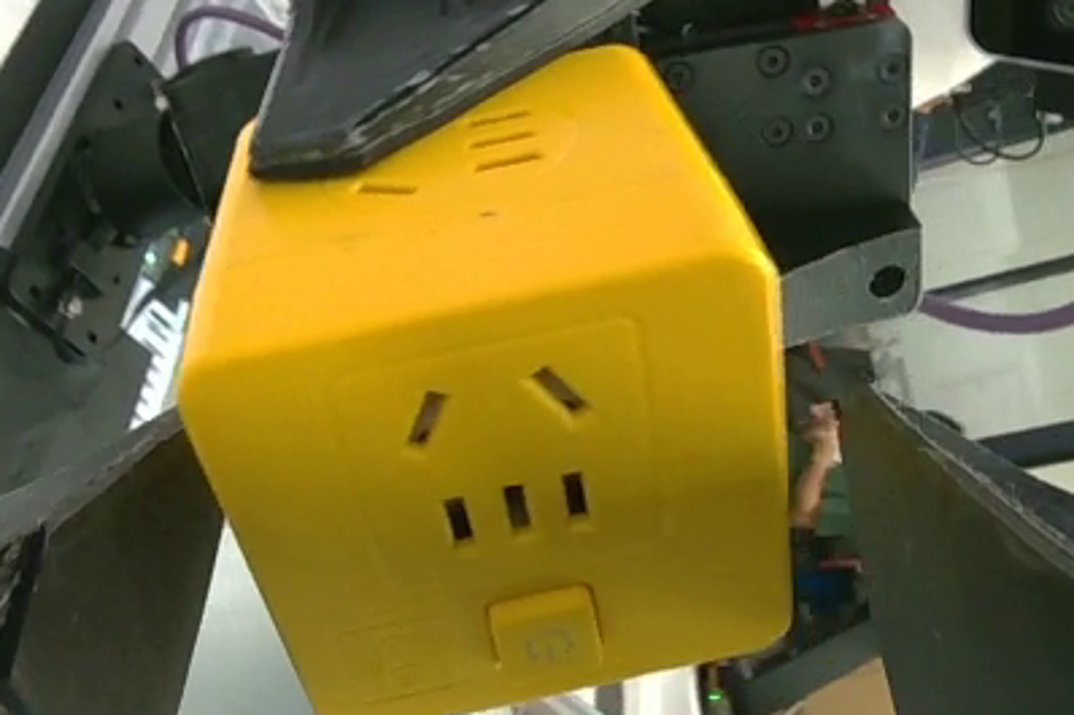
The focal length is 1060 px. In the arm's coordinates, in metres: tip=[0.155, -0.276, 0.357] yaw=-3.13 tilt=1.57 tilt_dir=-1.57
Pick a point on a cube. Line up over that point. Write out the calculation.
Cube: pixel (489, 406)
Going straight down, the gripper lands: left of the picture
Error right in the picture ≈ -0.036 m, after correcting for the viewing angle (in raw pixels, the point is right of the landing spot)
Error up in the picture ≈ -0.025 m
Picture right, in the arm's axes = (cos(yaw), sin(yaw)) = (cos(-3.13), sin(-3.13)) = (-1.000, -0.012)
Picture up, in the arm's axes = (-sin(yaw), cos(yaw)) = (0.012, -1.000)
Move = error right × picture right + error up × picture up = -0.036 × (-1.000, -0.012) + (-0.025) × (0.012, -1.000) = (0.036, 0.025) m
Target = tip + move = (0.155, -0.276) + (0.036, 0.025) = (0.191, -0.251) m
Distance to move = √(0.036² + 0.025²) = 0.044 m
Lined up before the move (within 0.02 m)? 0.044 ≥ 0.02, so no
